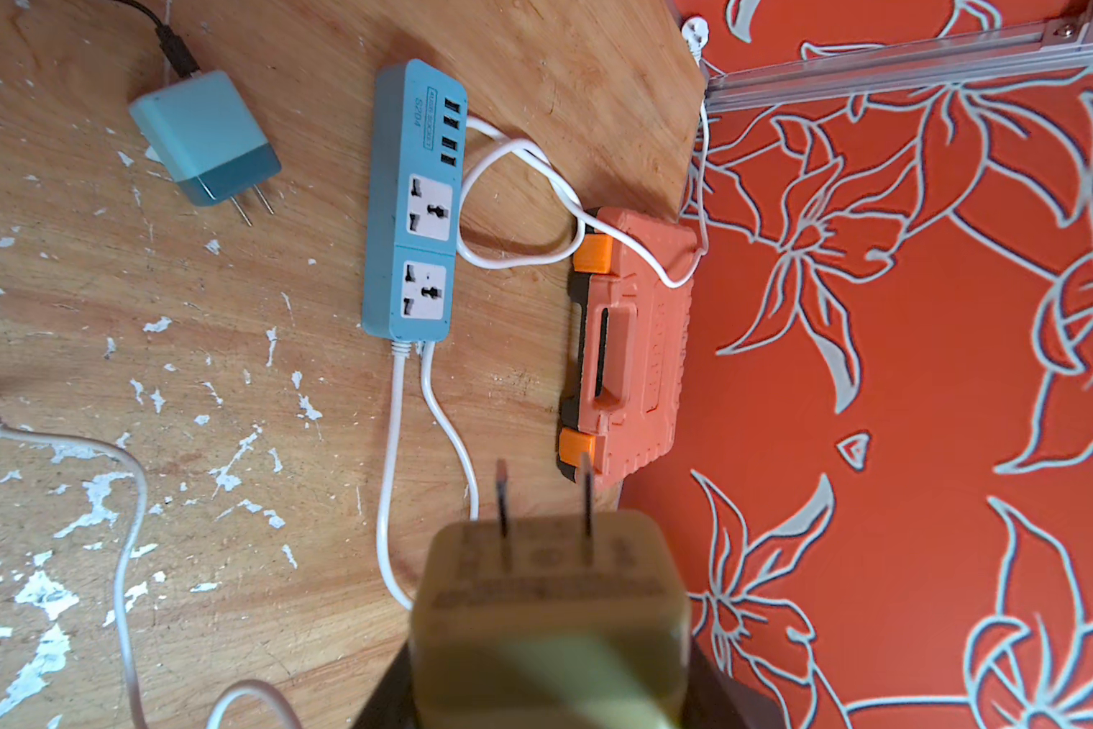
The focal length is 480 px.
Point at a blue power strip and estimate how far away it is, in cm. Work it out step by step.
Pixel: (418, 98)
Endpoints: (369, 198), (460, 203)
Span in the image = sqrt((460 - 369)^2 + (203 - 198)^2) = 91 px
Physical span ≈ 5.8 cm
Distance = focal length * physical span / span in the image = 480 * 5.8 / 91 = 30.6 cm
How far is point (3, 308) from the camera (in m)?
0.195
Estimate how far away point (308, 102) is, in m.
0.272
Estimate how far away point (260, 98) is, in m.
0.253
